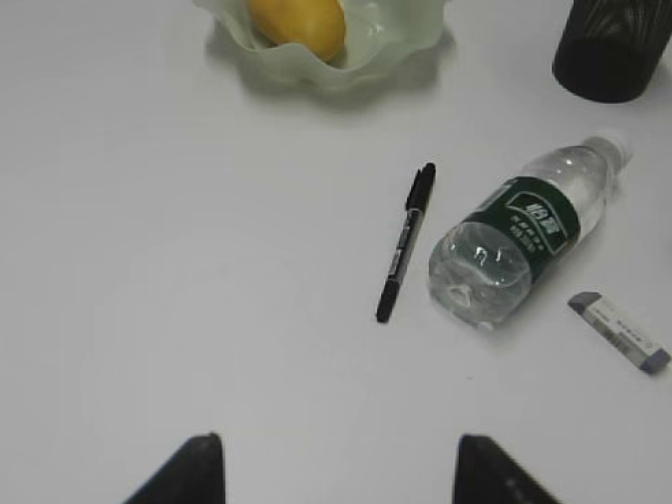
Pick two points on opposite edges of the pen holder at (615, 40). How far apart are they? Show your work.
Physical size ≈ 7.3 cm
Edges: (568, 23), (660, 58)
Size in pixels = √((660 − 568)² + (58 − 23)²) = 98 px
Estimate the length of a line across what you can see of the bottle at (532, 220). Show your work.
Physical size ≈ 5.4 cm
Edges: (500, 188), (565, 253)
Size in pixels = √((565 − 500)² + (253 − 188)²) = 92 px
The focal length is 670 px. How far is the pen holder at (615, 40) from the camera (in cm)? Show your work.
Distance = focal length × physical size / size in pixels = 670 × 7.3 / 98 = 49.9 cm
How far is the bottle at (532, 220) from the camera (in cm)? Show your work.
Distance = focal length × physical size / size in pixels = 670 × 5.4 / 92 = 39.3 cm
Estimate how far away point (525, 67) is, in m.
0.56
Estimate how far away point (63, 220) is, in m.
0.46
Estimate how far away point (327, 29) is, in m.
0.53
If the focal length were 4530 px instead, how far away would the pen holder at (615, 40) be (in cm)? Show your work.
Distance = focal length × physical size / size in pixels = 4530 × 7.3 / 98 = 337.4 cm
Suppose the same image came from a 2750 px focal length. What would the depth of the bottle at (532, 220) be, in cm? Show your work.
Distance = focal length × physical size / size in pixels = 2750 × 5.4 / 92 = 161.4 cm
